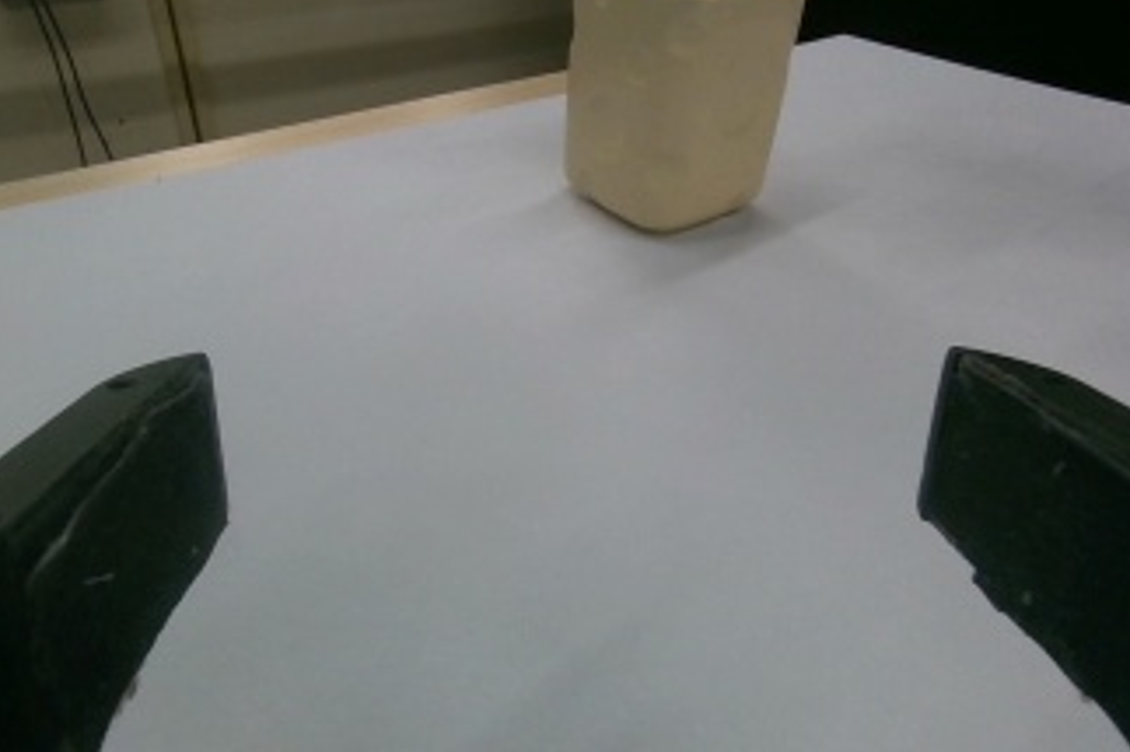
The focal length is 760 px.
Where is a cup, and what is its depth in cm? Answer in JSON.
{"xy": [683, 82], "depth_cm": 31.5}
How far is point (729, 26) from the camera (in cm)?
30.8
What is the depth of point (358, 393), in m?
0.266
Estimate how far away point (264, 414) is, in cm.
25.6
